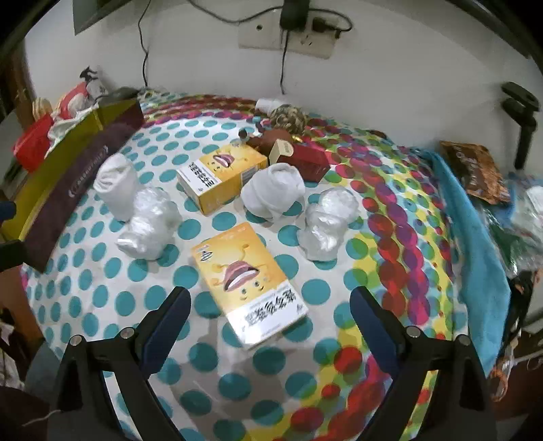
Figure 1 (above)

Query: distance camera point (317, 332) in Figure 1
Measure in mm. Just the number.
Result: 148
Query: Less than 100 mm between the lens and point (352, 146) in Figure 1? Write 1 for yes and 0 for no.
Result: 0
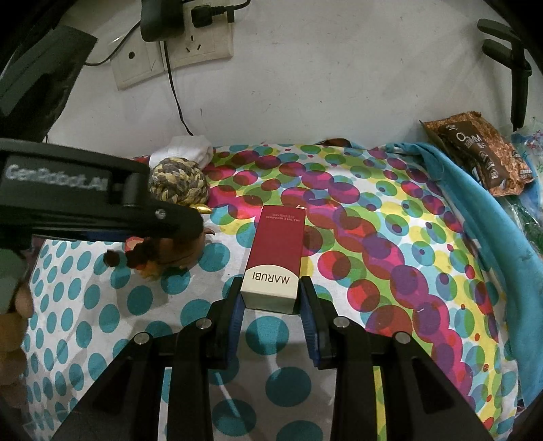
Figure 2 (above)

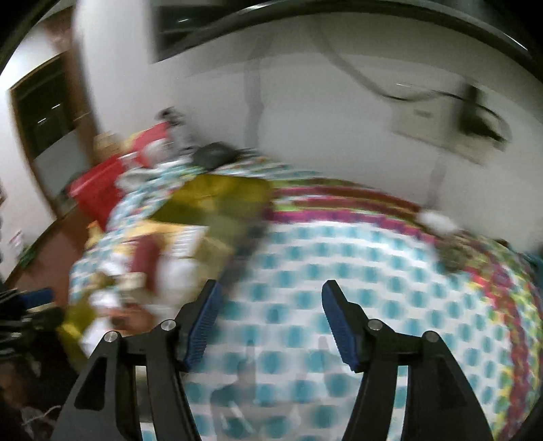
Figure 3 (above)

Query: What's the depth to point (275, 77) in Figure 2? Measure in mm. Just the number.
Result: 184
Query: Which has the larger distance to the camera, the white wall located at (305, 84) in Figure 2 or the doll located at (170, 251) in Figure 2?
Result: white wall
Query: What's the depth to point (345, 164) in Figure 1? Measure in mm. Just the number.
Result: 259
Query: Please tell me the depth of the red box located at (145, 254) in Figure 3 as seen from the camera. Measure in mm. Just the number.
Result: 183
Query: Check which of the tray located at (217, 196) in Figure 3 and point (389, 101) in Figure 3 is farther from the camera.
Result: tray located at (217, 196) in Figure 3
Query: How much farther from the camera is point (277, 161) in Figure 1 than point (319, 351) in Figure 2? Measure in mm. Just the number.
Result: 137
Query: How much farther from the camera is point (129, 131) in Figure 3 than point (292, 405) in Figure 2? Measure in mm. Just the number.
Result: 759
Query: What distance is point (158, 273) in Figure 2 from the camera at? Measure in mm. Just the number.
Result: 127
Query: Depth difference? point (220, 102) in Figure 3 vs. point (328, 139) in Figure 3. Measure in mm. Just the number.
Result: 82
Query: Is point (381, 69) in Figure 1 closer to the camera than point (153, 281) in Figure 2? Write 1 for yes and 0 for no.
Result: 0
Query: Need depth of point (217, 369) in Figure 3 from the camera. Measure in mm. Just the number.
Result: 160
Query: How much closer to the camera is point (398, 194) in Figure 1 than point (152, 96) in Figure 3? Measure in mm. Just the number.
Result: 319
